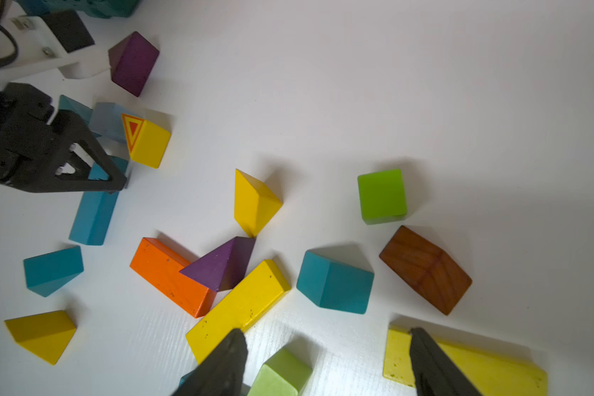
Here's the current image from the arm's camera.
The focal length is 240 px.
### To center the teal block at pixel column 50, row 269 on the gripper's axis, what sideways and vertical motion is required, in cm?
Left 27.4 cm and down 6.9 cm.

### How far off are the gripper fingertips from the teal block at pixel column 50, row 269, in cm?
~30.8 cm.

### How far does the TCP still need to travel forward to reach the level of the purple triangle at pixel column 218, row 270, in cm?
~8.1 cm.

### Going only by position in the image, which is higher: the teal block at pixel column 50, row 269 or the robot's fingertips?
The teal block at pixel column 50, row 269.

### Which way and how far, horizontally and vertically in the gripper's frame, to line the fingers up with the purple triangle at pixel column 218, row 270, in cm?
Left 8.2 cm and down 3.4 cm.

